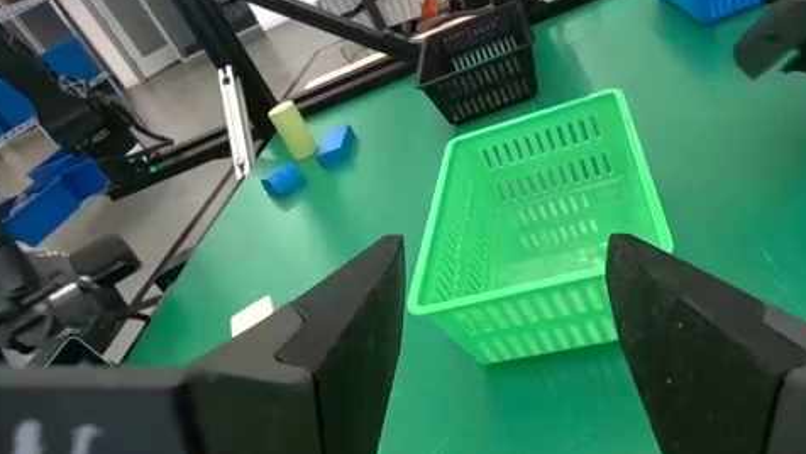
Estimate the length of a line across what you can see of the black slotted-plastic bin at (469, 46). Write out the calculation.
Physical size ~ 10.0 cm
Edges: (421, 88), (531, 45)
Size in pixels = sqrt((531 - 421)**2 + (88 - 45)**2) = 118 px
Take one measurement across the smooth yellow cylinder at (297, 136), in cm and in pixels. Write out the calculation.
Physical size ~ 6.2 cm
Edges: (279, 105), (309, 157)
Size in pixels = sqrt((309 - 279)**2 + (157 - 105)**2) = 60 px
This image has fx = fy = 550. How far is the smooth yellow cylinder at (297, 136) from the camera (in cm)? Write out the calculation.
Distance = focal length * physical size / size in pixels = 550 * 6.2 / 60 = 56.8 cm
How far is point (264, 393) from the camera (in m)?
0.047
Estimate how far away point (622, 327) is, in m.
0.097
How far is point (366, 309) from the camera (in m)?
0.075
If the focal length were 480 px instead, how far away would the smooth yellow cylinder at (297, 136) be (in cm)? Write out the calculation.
Distance = focal length * physical size / size in pixels = 480 * 6.2 / 60 = 49.6 cm
